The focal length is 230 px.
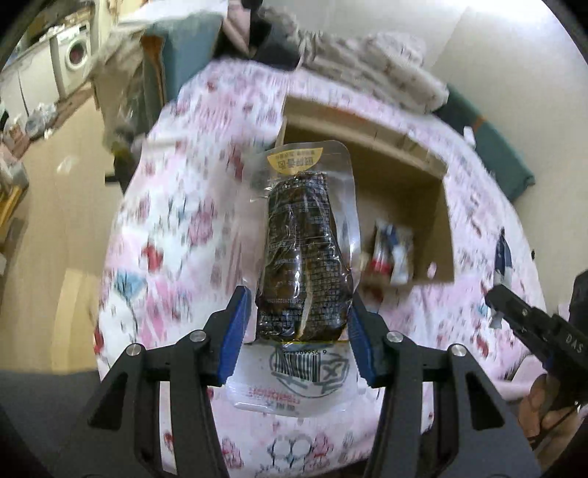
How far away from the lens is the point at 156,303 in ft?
0.76

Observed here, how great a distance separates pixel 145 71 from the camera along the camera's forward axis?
318 mm

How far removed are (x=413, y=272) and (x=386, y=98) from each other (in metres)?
0.86

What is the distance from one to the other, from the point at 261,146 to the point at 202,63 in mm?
459

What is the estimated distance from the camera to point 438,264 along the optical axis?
310mm

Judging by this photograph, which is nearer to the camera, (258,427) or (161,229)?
(258,427)

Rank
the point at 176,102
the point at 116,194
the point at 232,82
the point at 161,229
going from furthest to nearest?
the point at 116,194
the point at 232,82
the point at 176,102
the point at 161,229

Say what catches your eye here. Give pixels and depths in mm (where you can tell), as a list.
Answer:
- dark brown snack [303, 257]: 113 mm
- open cardboard box [400, 166]: 317 mm
- washing machine [77, 58]
- pink cartoon-print cloth [175, 238]: 285 mm
- teal cushion [490, 148]

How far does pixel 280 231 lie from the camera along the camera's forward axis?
0.391 feet

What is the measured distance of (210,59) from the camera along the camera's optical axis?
60.6 cm

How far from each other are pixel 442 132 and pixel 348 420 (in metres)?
1.21

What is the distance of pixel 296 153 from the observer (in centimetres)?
13.4

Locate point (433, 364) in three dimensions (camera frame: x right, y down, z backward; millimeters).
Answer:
(49, 46, -60)

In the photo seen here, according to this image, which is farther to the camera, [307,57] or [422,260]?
[307,57]

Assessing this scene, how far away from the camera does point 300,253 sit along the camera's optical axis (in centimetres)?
11.4

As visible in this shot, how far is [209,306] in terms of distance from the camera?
0.26 m

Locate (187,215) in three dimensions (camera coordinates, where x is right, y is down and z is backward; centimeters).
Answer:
(-16.0, -3.1, -30.9)

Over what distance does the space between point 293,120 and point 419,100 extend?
986 millimetres
